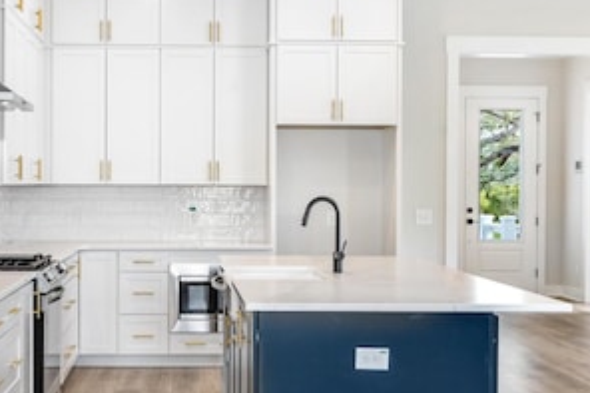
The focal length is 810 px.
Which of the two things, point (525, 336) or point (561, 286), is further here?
point (561, 286)

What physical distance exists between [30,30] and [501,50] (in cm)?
354

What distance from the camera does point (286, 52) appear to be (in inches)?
229

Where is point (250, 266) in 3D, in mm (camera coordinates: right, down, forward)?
(-233, 355, 4128)

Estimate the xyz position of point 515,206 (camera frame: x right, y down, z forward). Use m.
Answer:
(2.53, 0.11, 9.75)

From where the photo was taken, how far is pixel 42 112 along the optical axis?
5739 millimetres

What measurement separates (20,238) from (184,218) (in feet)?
4.18

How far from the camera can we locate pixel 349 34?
19.3 ft

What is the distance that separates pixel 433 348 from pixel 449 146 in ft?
11.5

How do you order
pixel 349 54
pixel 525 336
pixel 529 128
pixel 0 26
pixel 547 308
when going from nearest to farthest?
pixel 547 308
pixel 0 26
pixel 349 54
pixel 525 336
pixel 529 128

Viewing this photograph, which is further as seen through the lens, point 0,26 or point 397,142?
point 397,142

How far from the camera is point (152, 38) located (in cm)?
591

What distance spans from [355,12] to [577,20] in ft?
6.04

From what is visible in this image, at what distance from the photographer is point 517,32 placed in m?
6.45

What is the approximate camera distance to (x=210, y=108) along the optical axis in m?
5.97

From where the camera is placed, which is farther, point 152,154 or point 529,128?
point 529,128

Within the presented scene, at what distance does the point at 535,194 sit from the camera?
9.71 m

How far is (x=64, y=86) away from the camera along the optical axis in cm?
584

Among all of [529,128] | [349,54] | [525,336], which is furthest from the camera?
[529,128]

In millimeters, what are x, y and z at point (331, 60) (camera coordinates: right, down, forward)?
(254, -971, 5868)

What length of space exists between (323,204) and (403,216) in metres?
0.61

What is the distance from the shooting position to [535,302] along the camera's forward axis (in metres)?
2.84

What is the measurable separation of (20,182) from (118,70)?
3.99ft
